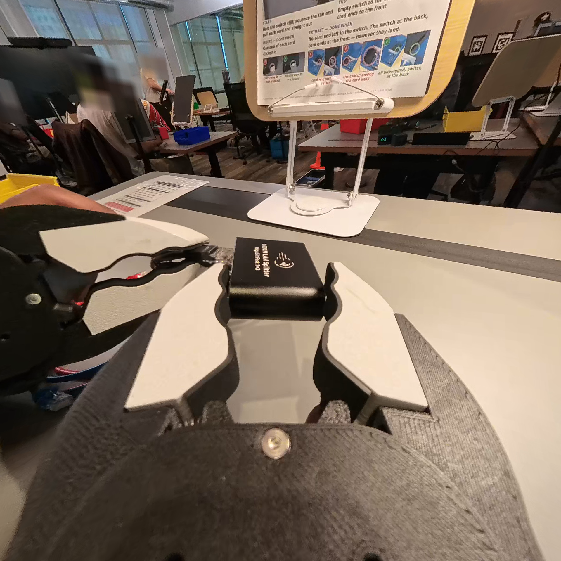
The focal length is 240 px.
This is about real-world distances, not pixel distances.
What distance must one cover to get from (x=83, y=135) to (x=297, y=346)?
2.348 m

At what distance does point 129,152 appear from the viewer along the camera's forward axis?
6.299ft

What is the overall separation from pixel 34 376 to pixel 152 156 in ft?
9.751

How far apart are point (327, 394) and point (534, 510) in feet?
0.582

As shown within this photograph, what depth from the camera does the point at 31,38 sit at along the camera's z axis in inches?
154.47

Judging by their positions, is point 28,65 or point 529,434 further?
point 28,65

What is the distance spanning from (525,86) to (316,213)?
1.589 metres

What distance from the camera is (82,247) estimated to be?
0.134 metres

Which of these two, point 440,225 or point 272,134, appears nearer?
point 440,225

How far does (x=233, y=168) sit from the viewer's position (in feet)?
12.754

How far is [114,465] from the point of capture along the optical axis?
0.162 ft

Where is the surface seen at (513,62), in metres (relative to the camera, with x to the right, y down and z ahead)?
(1.043, -0.975, 1.055)

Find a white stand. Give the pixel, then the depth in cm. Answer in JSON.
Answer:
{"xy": [314, 217], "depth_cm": 43.3}

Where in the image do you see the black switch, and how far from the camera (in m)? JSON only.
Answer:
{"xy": [274, 273], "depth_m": 0.133}

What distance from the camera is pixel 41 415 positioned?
0.210 metres

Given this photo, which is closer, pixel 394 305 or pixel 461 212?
pixel 394 305

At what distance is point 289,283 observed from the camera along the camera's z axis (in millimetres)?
126

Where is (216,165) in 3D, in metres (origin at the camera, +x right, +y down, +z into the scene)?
(-0.681, -1.218, 2.500)

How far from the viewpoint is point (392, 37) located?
307 mm
